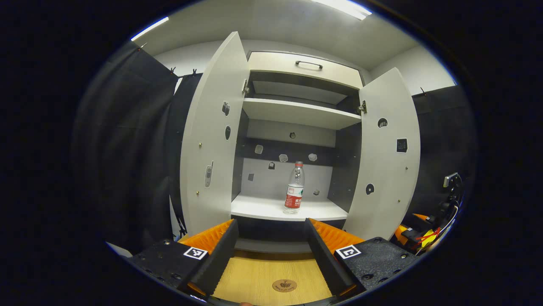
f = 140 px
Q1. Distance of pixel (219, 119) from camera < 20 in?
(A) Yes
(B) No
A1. A

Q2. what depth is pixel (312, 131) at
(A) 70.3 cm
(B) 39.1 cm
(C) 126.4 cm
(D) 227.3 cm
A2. A

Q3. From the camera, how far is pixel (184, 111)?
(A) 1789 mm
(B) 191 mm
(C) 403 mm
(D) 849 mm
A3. D

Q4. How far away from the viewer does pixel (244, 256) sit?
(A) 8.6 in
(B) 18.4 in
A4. B

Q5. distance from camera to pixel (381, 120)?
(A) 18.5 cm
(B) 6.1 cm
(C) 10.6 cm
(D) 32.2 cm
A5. D

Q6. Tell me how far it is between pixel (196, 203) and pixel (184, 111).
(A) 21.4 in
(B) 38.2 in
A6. B

